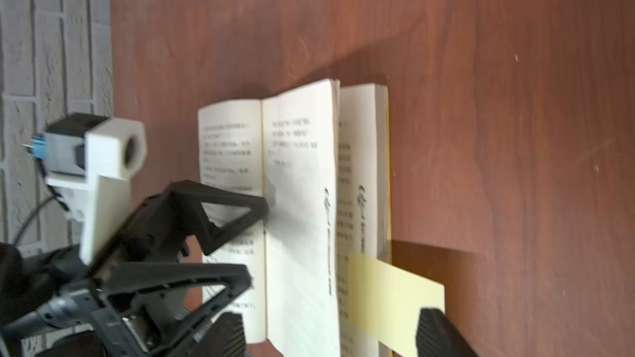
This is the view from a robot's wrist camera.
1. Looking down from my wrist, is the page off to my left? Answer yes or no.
Yes
